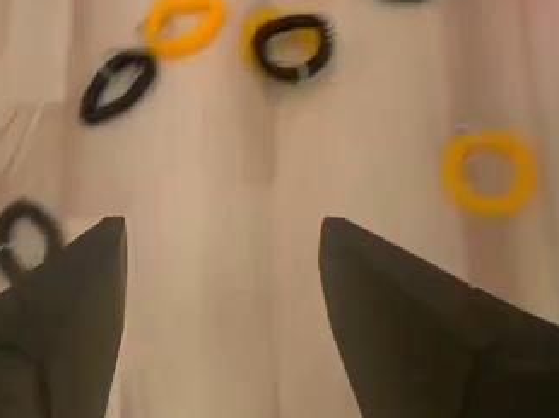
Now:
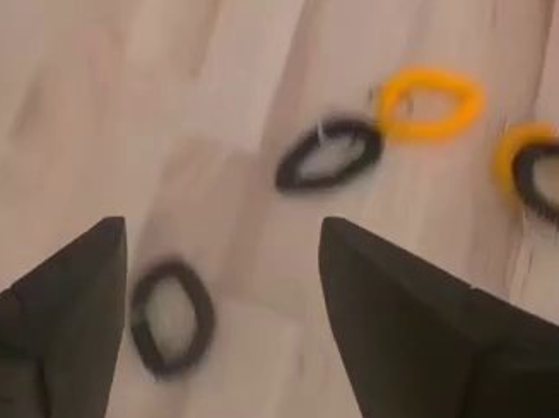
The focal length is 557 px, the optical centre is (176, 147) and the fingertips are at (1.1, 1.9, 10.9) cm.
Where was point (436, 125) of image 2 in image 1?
[193, 36]
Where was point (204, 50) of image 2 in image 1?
[5, 33]
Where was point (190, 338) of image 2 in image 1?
[46, 255]
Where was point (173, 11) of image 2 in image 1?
out of view
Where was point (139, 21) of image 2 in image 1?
out of view
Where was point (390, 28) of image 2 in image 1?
out of view
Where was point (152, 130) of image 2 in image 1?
out of view
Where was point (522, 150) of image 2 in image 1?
[257, 36]
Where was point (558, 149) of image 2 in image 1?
[283, 26]
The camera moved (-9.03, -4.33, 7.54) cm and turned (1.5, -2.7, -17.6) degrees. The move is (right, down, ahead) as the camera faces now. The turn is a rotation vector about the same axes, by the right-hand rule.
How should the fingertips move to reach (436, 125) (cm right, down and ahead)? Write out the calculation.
In image 1: (193, 36)
Lens distortion: small
Without the rotation = (193, 36) rotated by (-1.5, 2.7, 17.6) degrees = (249, 65)
Shift in x = 249 - 436 = -187 px
Pixels from centre = 249 - 176 = 73 px
Depth = (focal length * move right - pixels from centre * move ahead) / shift = (557 * (-9.03) - 73 * 7.54) / (-187) = (-5029.71 - 550.42) / (-187) = -5580.13 / (-187) = 29.8 cm
Right of the camera = (x - centre x) * depth / focal length = (436 - 176) * 29.8 / 557 = 13.9 cm
Down from the camera = (y - centre y) * depth / focal length = (125 - 147) * 29.8 / 557 = -1.2 cm
Offset = (right, down, depth) - fingertips = (13.9, -1.2, 29.8) - (1.1, 1.9, 10.9) = (12.8, -3.1, 18.9) cm
Would closing now pinch that exact spot? no
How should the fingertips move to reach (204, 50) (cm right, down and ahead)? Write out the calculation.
In image 1: (5, 33)
Lens distortion: small
Without the rotation = (5, 33) rotated by (-1.5, 2.7, 17.6) degrees = (73, 8)
Shift in x = 73 - 204 = -131 px
Pixels from centre = 73 - 176 = -103 px
Depth = (focal length * move right - pixels from centre * move ahead) / shift = (557 * (-9.03) - (-103) * 7.54) / (-131) = (-5029.71 - (-776.62)) / (-131) = -4253.09 / (-131) = 32.5 cm
Right of the camera = (x - centre x) * depth / focal length = (204 - 176) * 32.5 / 557 = 1.6 cm
Down from the camera = (y - centre y) * depth / focal length = (50 - 147) * 32.5 / 557 = -5.7 cm
Offset = (right, down, depth) - fingertips = (1.6, -5.7, 32.5) - (1.1, 1.9, 10.9) = (0.5, -7.6, 21.6) cm
Would closing now pinch that exact spot? no
